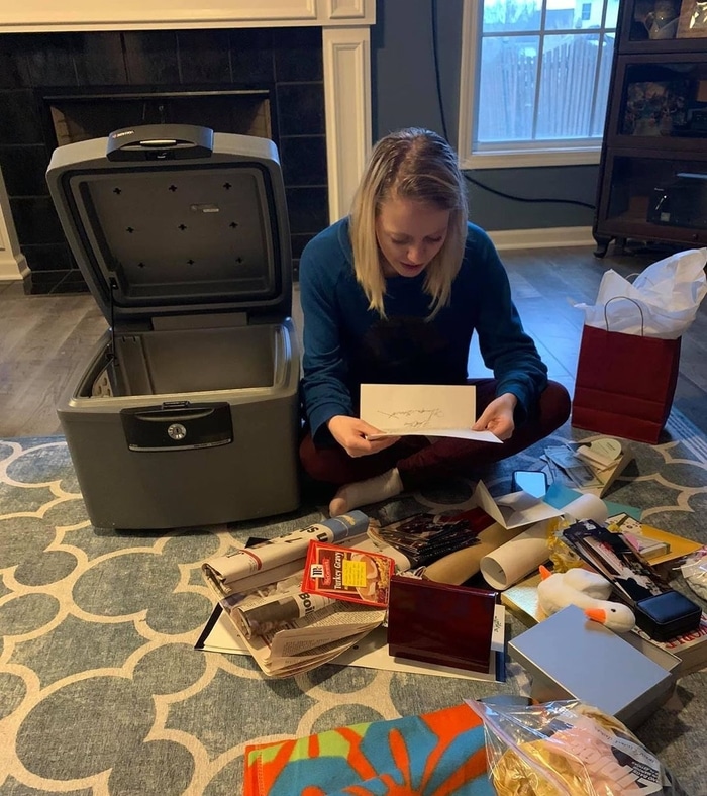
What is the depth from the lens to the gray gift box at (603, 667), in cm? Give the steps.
Opposite edges: (517, 636), (658, 709)
Actual span parallel to the image plane ≈ 20.2 cm
Span in pixels = sqrt((658 - 517)^2 + (709 - 636)^2) = 159 px
Focal length ≈ 690 px
Depth = focal length * actual span / span in pixels = 690 * 20.2 / 159 = 87.7 cm
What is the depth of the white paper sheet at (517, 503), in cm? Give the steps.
Opposite edges: (473, 491), (561, 515)
Actual span parallel to the image plane ≈ 15.8 cm
Span in pixels = sqrt((561 - 473)^2 + (515 - 491)^2) = 91 px
Depth = focal length * actual span / span in pixels = 690 * 15.8 / 91 = 119.8 cm
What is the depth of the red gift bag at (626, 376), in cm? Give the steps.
Opposite edges: (632, 334), (618, 437)
Actual span parallel to the image plane ≈ 22.5 cm
Span in pixels = sqrt((632 - 618)^2 + (437 - 334)^2) = 104 px
Depth = focal length * actual span / span in pixels = 690 * 22.5 / 104 = 149.3 cm
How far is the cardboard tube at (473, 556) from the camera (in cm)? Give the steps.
Opposite edges: (436, 582), (520, 528)
Actual span parallel to the image plane ≈ 16.1 cm
Span in pixels = sqrt((520 - 436)^2 + (582 - 528)^2) = 100 px
Depth = focal length * actual span / span in pixels = 690 * 16.1 / 100 = 111.1 cm
